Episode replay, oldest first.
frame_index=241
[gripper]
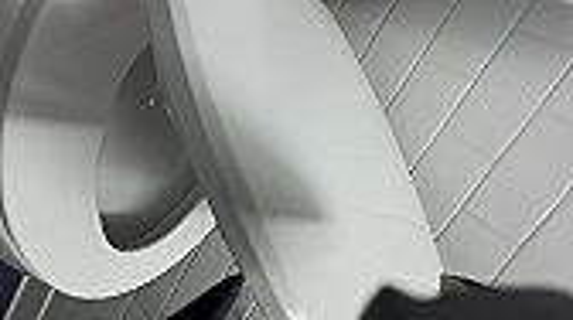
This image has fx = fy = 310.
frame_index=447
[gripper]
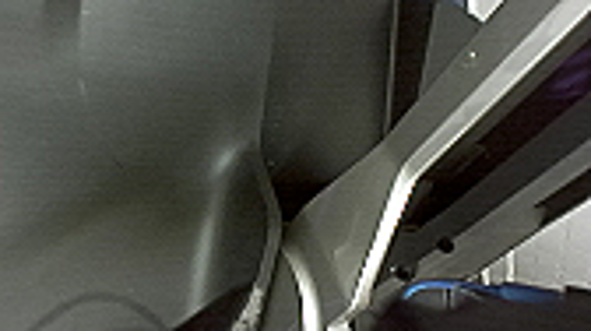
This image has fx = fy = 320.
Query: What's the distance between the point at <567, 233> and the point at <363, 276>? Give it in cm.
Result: 119.1 cm
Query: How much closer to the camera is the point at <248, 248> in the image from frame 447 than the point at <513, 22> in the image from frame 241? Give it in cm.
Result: 18.8 cm
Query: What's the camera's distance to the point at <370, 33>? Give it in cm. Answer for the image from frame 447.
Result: 34.6 cm
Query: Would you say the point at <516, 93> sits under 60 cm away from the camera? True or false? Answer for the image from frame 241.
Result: true
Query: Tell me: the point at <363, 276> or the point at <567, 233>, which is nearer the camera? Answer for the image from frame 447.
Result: the point at <363, 276>
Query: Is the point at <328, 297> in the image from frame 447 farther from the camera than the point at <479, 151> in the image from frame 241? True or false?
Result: false
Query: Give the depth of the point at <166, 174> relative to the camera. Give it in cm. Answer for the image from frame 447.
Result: 21.6 cm
